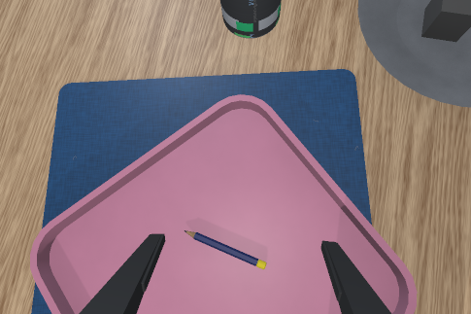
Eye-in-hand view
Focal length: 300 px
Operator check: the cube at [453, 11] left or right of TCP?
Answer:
Right
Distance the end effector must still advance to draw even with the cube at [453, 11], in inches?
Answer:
8.7 inches
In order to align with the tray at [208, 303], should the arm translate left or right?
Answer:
Left
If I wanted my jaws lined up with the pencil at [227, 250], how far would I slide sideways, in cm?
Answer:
Left 1.6 centimeters
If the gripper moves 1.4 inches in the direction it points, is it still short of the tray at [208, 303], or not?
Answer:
Yes
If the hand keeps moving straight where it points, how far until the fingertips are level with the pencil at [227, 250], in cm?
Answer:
9.8 centimeters
